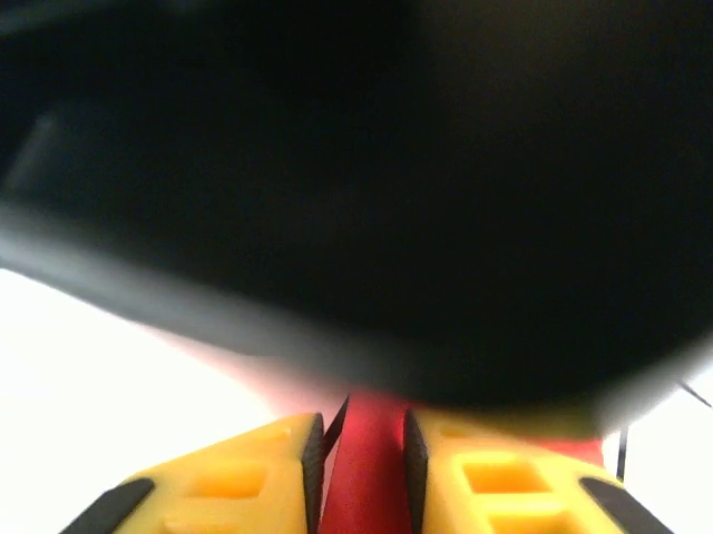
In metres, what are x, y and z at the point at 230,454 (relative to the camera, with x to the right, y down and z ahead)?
(-0.020, 0.029, 0.070)

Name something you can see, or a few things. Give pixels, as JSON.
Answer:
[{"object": "dark blurred mass", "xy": [368, 178]}]

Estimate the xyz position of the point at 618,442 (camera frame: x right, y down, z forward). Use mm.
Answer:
(101, 66, 168)

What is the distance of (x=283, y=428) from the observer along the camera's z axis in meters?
0.080

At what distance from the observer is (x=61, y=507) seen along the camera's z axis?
0.096 meters

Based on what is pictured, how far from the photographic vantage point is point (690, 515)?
0.532 feet

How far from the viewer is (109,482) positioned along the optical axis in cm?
10.2

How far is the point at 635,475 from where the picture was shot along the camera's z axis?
0.163 metres

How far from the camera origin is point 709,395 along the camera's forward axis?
201 millimetres

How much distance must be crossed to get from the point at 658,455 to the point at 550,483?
15.1cm

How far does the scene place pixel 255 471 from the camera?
0.069 m

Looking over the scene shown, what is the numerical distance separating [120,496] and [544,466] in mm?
60

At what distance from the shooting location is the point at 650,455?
170 millimetres

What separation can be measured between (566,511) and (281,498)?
0.037 metres
